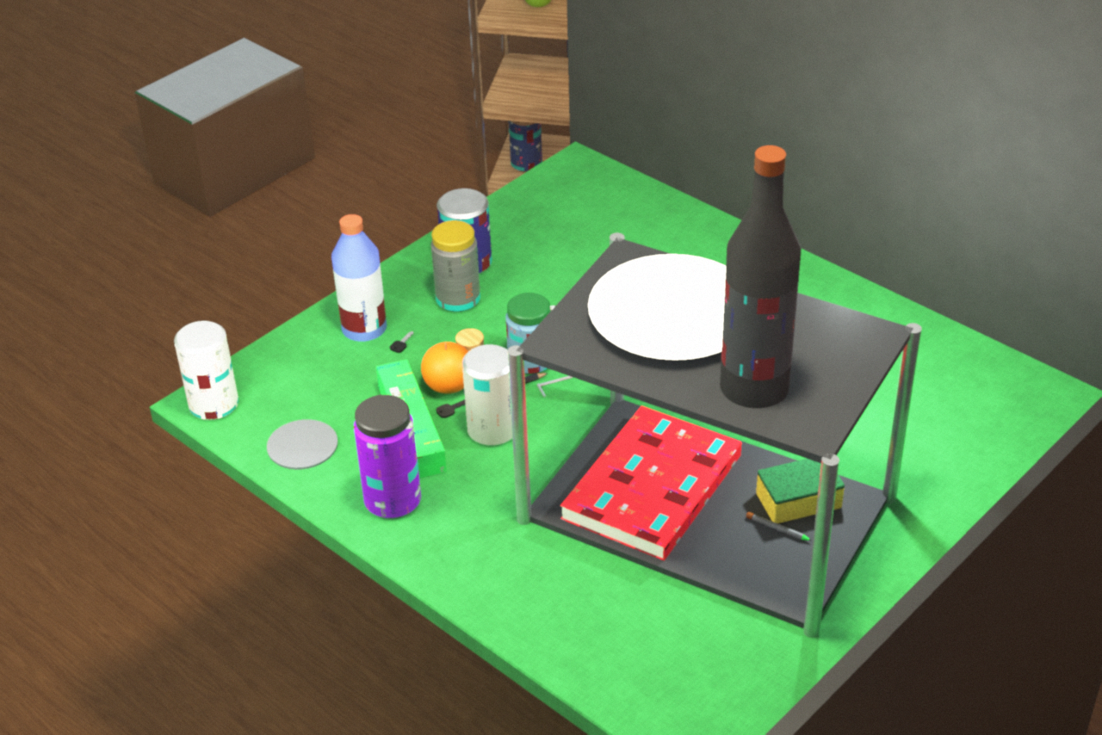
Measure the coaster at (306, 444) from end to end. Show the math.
True span: about 9.1 cm
Edges: (267, 444), (337, 444)
Apparent span = 337 - 267 = 70 px
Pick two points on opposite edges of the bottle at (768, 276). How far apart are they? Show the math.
True span: about 7.4 cm
Edges: (726, 274), (798, 279)
Apparent span = sqrt((798 - 726)^2 + (279 - 274)^2) = 72 px
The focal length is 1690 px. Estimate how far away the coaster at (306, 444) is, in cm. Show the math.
Distance = focal length * true span / apparent span = 1690 * 9.1 / 70 = 219.7 cm
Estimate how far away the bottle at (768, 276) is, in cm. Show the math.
Distance = focal length * true span / apparent span = 1690 * 7.4 / 72 = 173.7 cm
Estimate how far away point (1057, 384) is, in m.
2.250
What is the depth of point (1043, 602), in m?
2.094
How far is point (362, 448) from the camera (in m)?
2.021
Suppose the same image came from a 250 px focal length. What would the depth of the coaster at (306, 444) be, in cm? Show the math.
Distance = focal length * true span / apparent span = 250 * 9.1 / 70 = 32.5 cm
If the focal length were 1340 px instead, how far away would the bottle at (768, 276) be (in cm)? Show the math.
Distance = focal length * true span / apparent span = 1340 * 7.4 / 72 = 137.7 cm
